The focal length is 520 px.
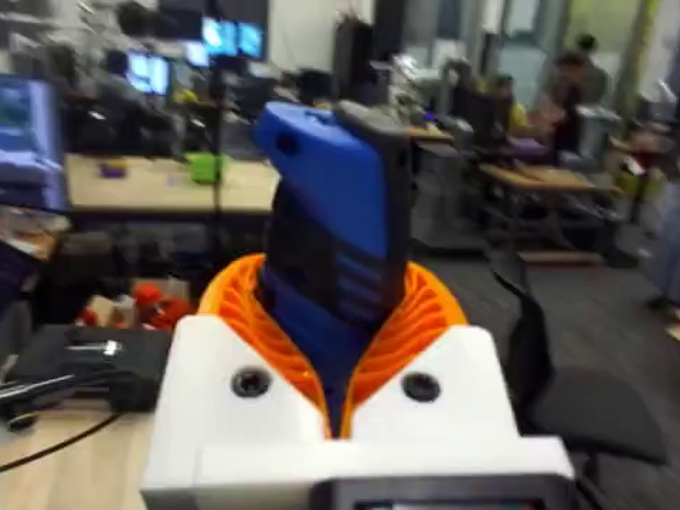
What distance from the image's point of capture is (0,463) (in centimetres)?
68.9

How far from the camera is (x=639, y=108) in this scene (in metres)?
4.791

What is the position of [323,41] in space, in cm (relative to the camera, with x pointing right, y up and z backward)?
(-15.8, 203.6, -490.5)

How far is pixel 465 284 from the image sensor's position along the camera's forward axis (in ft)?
11.827

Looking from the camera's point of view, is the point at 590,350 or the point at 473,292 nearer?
the point at 590,350

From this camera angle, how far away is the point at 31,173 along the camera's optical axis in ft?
4.426

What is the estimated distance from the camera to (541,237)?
429.8 centimetres

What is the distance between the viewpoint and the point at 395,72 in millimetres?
4845

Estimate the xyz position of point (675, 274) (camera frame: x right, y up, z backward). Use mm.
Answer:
(2026, -115, -3223)

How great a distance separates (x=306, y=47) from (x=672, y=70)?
3312mm

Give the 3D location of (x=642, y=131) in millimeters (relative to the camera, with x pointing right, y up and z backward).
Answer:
(2475, 1020, -4334)

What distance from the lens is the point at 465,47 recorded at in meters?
5.220

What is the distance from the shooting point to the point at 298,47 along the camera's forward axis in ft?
15.976

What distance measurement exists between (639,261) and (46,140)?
416.8 centimetres

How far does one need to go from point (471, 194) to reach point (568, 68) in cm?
125.3

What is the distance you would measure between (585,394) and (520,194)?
2.552 m

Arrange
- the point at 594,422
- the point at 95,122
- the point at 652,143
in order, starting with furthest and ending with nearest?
the point at 652,143 → the point at 95,122 → the point at 594,422

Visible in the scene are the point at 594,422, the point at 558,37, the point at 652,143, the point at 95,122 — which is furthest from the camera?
the point at 558,37

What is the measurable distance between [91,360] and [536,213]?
3979 mm

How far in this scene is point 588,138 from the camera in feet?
13.996

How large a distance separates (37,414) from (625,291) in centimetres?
409.2

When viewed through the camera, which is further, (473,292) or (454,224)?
(454,224)

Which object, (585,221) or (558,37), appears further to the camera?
(558,37)
